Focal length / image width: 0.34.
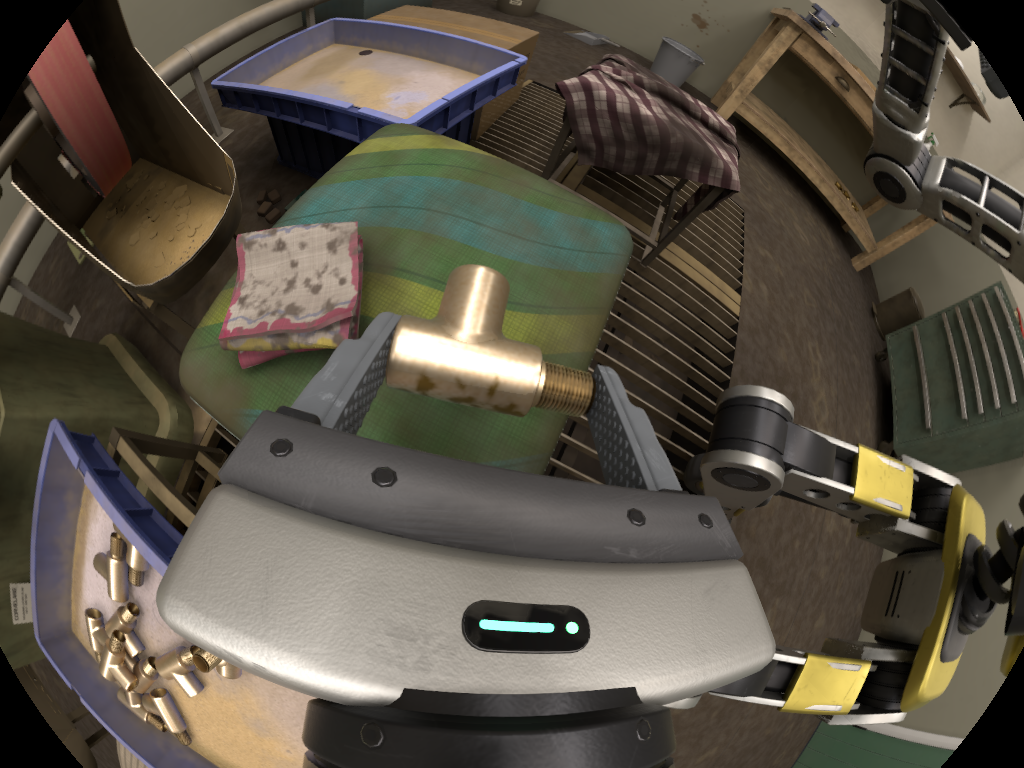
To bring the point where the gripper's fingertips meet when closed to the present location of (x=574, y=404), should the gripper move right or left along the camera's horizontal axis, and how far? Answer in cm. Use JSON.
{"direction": "right", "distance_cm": 3.3}

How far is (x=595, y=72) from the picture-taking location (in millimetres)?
484

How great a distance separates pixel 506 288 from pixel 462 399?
0.05 m

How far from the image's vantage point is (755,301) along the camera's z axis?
0.94 metres

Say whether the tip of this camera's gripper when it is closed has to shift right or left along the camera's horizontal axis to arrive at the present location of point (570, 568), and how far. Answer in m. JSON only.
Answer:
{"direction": "right", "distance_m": 0.016}

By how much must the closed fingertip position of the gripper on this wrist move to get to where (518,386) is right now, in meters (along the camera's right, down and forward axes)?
(0.009, 0.012, -0.018)

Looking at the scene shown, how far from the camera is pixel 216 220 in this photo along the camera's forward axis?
0.33 meters

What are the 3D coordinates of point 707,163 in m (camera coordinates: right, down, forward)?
(0.373, -0.421, 0.495)

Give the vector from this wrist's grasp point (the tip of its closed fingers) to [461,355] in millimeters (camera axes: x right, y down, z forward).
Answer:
(-13, 0, -21)

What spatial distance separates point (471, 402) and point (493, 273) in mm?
57

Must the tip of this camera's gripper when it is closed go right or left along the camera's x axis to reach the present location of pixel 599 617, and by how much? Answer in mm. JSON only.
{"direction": "right", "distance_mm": 20}

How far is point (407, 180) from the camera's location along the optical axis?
0.26 metres

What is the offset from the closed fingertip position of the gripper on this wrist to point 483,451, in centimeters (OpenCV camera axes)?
(-1.1, 5.4, 6.2)

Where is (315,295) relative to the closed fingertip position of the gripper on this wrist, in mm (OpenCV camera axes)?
(-113, -43, 31)

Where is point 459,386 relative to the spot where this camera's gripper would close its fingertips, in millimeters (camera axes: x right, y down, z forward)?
(-14, 12, -19)

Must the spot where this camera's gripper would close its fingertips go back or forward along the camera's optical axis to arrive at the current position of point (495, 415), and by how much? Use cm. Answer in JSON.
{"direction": "forward", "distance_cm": 7.0}

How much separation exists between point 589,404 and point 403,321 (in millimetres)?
85

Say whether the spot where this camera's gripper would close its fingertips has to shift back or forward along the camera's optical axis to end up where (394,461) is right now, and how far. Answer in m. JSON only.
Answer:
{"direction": "back", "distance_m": 0.092}

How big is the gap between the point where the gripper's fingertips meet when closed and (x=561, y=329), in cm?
10.9

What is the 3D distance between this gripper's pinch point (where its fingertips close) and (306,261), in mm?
143
